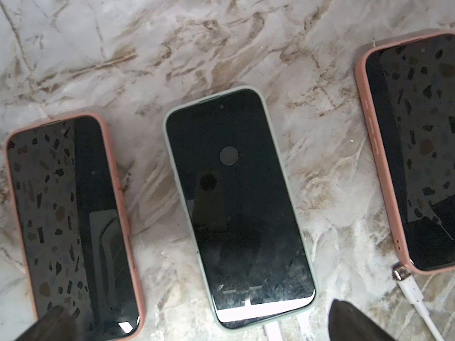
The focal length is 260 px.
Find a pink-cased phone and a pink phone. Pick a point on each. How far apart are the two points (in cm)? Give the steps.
Pink-cased phone: pixel (362, 81), depth ~ 18.6 cm
Pink phone: pixel (71, 215), depth ~ 18.1 cm
Offset across the image ~ 22.0 cm
Depth offset = 18.6 - 18.1 = 0.5 cm
Total distance = sqrt(offset across the image**2 + depth offset**2) = sqrt(22.0**2 + 0.5**2) = 22.0 cm
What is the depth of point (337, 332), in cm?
8.9
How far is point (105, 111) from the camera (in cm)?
19.6
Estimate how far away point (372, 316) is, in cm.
18.5
